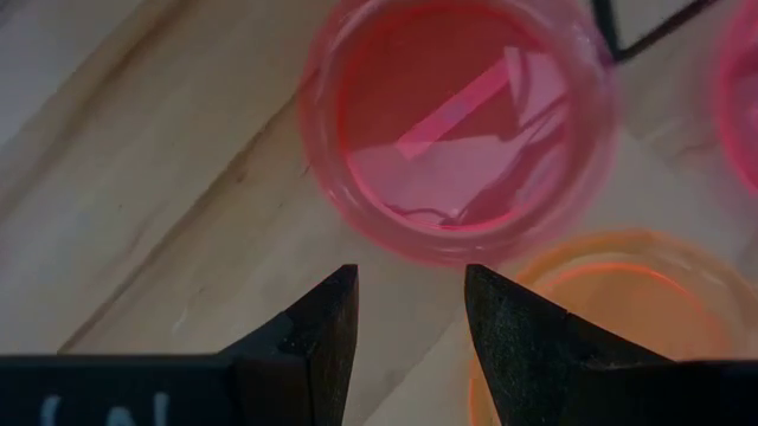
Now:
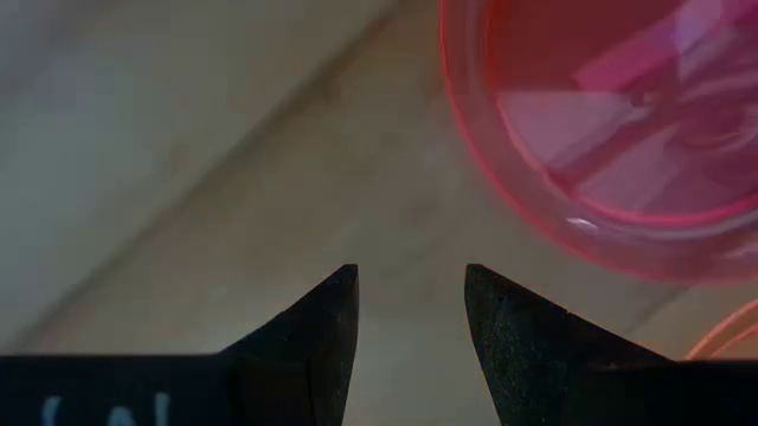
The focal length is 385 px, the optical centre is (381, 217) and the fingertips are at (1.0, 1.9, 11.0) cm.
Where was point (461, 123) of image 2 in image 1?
[325, 185]
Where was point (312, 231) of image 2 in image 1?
[238, 271]
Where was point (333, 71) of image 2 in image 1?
[240, 162]
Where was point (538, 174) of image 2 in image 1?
[383, 208]
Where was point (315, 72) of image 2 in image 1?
[229, 164]
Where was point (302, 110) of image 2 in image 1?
[223, 191]
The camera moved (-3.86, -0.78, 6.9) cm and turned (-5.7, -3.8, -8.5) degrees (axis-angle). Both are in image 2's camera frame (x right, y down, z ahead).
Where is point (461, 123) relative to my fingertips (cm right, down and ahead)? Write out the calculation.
In image 1: (325, 185)
Lens distortion: small
Corrected for the turn = (325, 185) rotated by (5.7, 3.8, 8.5) degrees = (358, 140)
Shift in x = 358 − 461 = -103 px
Pixels from centre = 358 − 381 = -23 px
Depth = (focal length × move right − pixels from centre × move ahead) ÷ shift = (385 × (-3.86) − (-23) × 6.9) ÷ (-103) = (-1486.1 − (-158.7)) ÷ (-103) = -1327.4 ÷ (-103) = 12.9 cm
Right of the camera = (x − centre x) × depth ÷ focal length = (461 − 381) × 12.9 ÷ 385 = 2.7 cm
Down from the camera = (y − centre y) × depth ÷ focal length = (123 − 217) × 12.9 ÷ 385 = -3.1 cm
Offset = (right, down, depth) − fingertips = (2.7, -3.1, 12.9) − (1.0, 1.9, 11.0) = (1.7, -5.0, 1.9) cm
Would the fingertips close on that exact spot? no
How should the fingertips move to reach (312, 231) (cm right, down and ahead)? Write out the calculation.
In image 1: (238, 271)
Lens distortion: small
Corrected for the turn = (238, 271) rotated by (5.7, 3.8, 8.5) degrees = (264, 213)
Shift in x = 264 − 312 = -48 px
Pixels from centre = 264 − 381 = -117 px
Depth = (focal length × move right − pixels from centre × move ahead) ÷ shift = (385 × (-3.86) − (-117) × 6.9) ÷ (-48) = (-1486.1 − (-807.3)) ÷ (-48) = -678.8 ÷ (-48) = 14.1 cm
Right of the camera = (x − centre x) × depth ÷ focal length = (312 − 381) × 14.1 ÷ 385 = -2.5 cm
Down from the camera = (y − centre y) × depth ÷ focal length = (231 − 217) × 14.1 ÷ 385 = 0.5 cm
Offset = (right, down, depth) − fingertips = (-2.5, 0.5, 14.1) − (1.0, 1.9, 11.0) = (-3.5, -1.4, 3.1) cm
Would the fingertips close on that exact spot? no
